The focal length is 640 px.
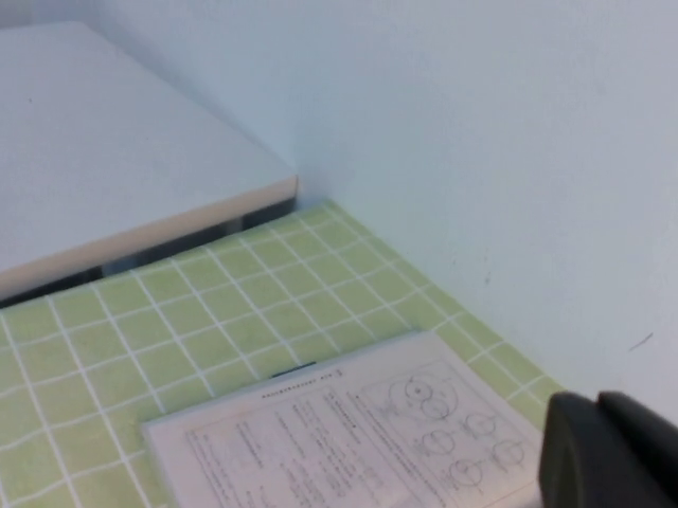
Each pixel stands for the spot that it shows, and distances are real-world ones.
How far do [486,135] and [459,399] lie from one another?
20.5 centimetres

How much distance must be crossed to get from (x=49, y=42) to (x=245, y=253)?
2.132ft

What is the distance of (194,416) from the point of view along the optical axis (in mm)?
461

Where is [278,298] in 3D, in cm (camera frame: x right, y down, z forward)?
(-5.5, 2.9, 59.5)

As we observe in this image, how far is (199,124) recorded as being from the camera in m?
0.873

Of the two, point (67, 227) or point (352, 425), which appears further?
point (67, 227)

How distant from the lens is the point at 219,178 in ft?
2.523

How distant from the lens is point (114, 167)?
0.765 meters

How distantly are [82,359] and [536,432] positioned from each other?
358 millimetres

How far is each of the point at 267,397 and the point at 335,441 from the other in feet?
0.214

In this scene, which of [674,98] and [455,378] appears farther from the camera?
[455,378]

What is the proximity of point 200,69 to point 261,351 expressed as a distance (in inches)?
18.95

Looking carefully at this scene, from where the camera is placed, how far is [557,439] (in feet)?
0.358

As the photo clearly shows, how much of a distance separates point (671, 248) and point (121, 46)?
3.085 feet

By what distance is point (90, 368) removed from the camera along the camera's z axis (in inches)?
20.01

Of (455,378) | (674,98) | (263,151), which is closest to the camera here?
(674,98)

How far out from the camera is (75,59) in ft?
3.293

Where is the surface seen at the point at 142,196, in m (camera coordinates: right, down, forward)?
(-0.218, -0.080, 0.723)

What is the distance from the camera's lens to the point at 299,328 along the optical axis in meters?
0.567

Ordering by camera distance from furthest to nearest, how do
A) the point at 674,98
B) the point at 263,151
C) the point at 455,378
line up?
the point at 263,151 > the point at 455,378 > the point at 674,98

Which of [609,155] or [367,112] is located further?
[367,112]

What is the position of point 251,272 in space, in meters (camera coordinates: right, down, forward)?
(-0.083, 0.005, 0.624)

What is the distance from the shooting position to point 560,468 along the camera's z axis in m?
0.106
